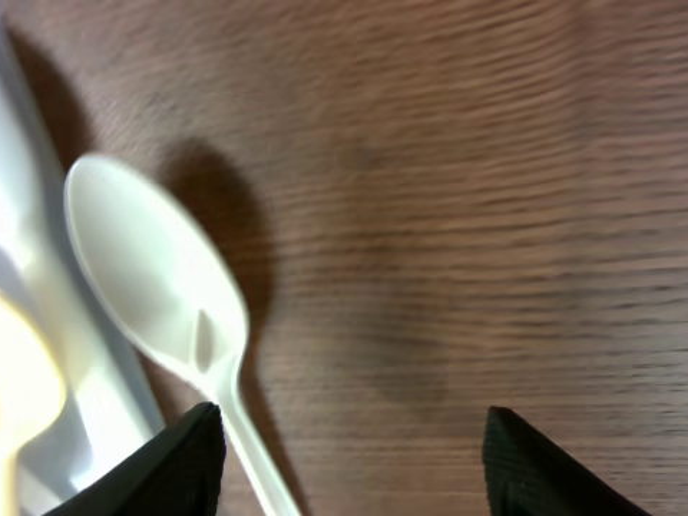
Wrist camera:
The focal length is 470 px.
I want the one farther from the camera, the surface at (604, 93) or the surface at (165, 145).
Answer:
The surface at (165, 145) is the more distant one.
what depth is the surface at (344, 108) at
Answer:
It's about 10.0 cm away.
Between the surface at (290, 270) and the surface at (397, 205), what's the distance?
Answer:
Around 3.1 cm.
